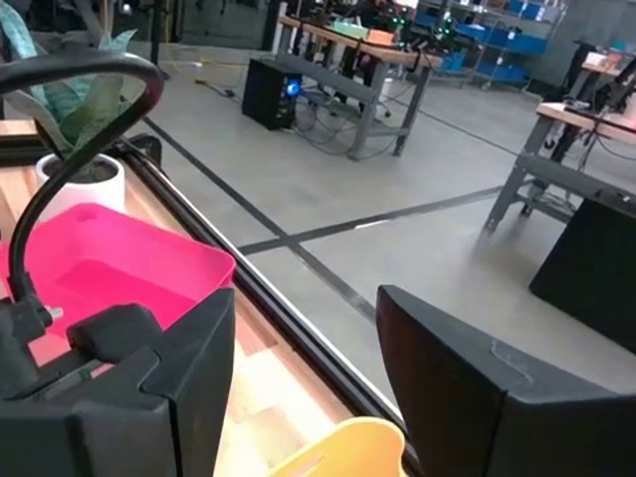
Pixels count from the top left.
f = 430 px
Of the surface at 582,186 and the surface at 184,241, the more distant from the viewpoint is the surface at 582,186.
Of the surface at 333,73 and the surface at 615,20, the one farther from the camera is the surface at 615,20.
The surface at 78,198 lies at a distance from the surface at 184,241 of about 16 centimetres.
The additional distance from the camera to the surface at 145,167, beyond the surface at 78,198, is 18 centimetres.
